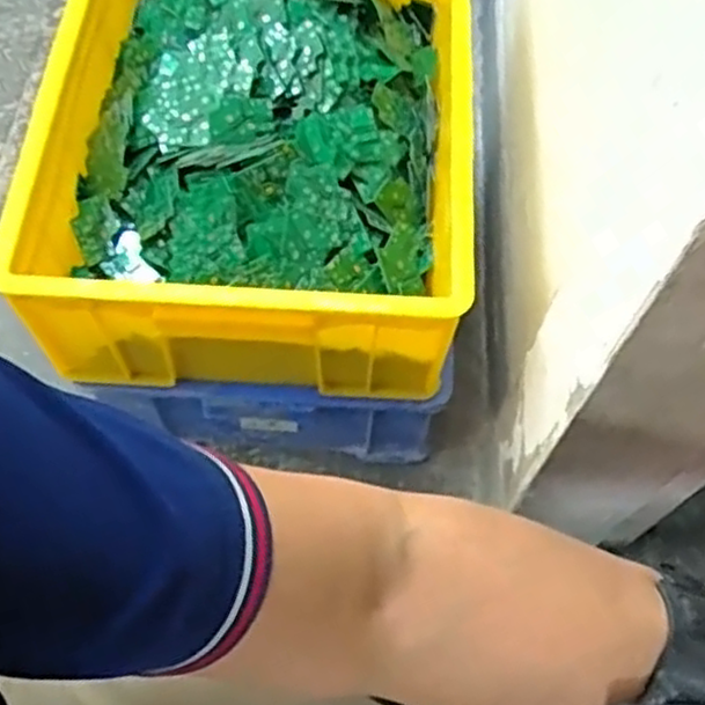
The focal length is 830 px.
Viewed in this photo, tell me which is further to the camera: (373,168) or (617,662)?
(373,168)

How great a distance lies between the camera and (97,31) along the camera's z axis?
738 mm

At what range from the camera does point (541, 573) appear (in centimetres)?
34.2

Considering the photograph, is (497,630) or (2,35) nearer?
(497,630)

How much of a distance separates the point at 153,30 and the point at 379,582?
606 mm

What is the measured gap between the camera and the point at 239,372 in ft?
2.365

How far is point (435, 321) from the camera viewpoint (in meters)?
0.615

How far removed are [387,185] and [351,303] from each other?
171mm

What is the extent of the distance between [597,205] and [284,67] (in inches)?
22.54

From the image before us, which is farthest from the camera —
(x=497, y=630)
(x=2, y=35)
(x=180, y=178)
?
(x=2, y=35)

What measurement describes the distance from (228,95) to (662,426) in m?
0.431

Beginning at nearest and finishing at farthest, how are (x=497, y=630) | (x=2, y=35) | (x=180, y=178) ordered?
(x=497, y=630) < (x=180, y=178) < (x=2, y=35)

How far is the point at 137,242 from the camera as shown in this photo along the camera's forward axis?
27.45 inches

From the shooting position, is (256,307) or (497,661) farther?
(256,307)

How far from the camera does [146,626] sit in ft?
0.815

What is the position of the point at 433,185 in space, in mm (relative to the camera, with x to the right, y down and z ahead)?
(73, -151, 745)

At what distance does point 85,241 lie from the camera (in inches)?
27.39

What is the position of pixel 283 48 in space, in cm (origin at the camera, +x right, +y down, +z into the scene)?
(-5.9, -26.1, 71.0)

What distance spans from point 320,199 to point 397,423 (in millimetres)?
242

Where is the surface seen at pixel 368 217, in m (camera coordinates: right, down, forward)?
(0.014, -0.115, 0.702)

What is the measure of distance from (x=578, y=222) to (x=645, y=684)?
2.770ft

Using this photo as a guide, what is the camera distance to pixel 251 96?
69.7cm

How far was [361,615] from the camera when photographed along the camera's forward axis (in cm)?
32.2
